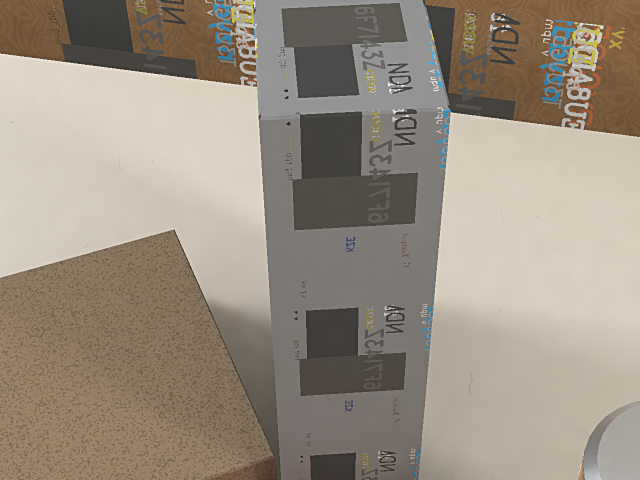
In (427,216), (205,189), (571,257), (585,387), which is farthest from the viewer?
(205,189)

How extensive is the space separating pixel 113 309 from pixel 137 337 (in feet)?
0.07

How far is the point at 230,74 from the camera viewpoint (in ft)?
2.56

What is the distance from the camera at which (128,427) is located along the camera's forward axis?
0.49m

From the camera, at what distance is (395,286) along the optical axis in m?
0.39

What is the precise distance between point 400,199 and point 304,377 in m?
0.09

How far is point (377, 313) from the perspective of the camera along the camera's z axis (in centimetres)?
40.0

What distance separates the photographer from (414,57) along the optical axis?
0.35 m

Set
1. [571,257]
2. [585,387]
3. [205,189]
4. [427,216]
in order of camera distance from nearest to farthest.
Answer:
[427,216], [585,387], [571,257], [205,189]

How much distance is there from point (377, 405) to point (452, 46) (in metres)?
0.35

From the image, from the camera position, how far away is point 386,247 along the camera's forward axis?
1.236ft

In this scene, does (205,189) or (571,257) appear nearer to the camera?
(571,257)

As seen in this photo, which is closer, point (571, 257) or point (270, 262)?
point (270, 262)

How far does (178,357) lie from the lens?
0.51 metres

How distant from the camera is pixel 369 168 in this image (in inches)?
13.85

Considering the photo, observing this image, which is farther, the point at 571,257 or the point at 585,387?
the point at 571,257

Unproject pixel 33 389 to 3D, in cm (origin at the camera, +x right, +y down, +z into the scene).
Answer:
(-12.6, 6.6, 50.2)

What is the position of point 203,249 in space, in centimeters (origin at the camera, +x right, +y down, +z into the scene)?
(-6.4, 0.5, 63.1)

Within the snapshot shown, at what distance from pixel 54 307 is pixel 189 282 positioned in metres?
0.06

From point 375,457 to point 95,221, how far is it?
0.26m

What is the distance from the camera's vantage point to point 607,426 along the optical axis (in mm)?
395

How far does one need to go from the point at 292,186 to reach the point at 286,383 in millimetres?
98

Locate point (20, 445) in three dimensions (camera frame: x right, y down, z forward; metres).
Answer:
(-0.126, 0.086, 0.481)
